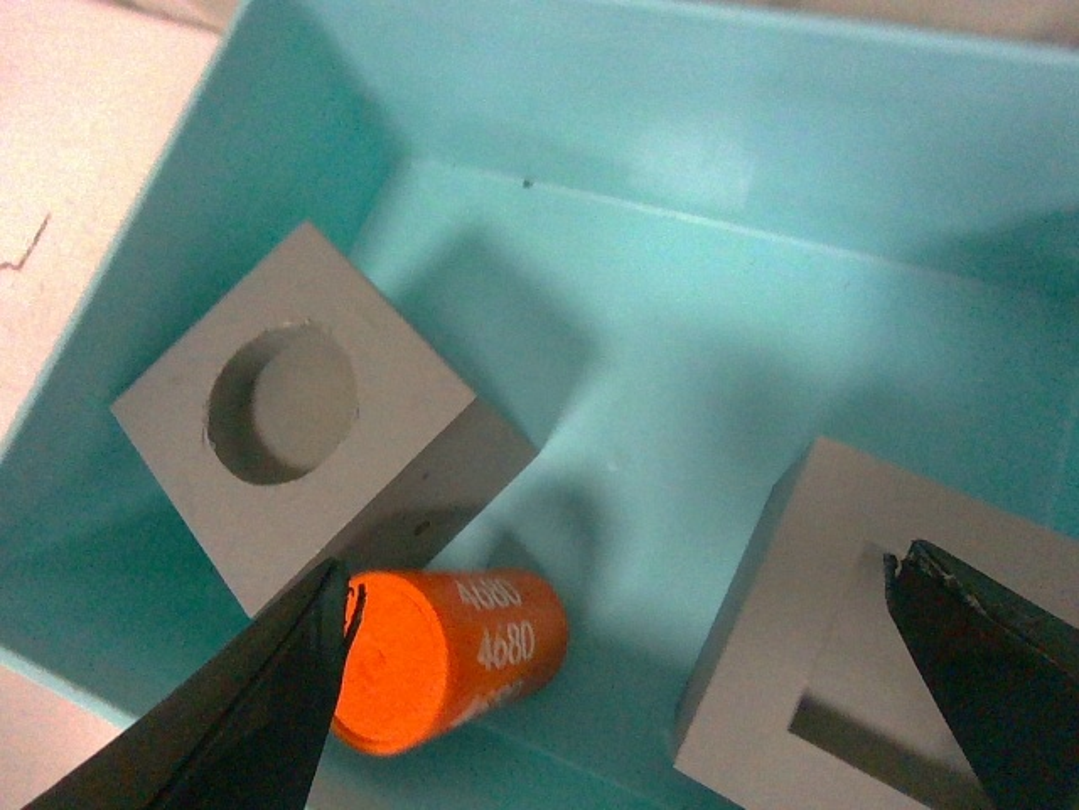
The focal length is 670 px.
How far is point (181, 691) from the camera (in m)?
0.07
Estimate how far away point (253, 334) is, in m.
0.21
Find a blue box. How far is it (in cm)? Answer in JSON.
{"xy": [705, 237], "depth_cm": 28.1}
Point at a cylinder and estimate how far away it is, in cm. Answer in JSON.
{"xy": [450, 645], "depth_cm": 16.3}
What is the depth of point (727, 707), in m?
0.16
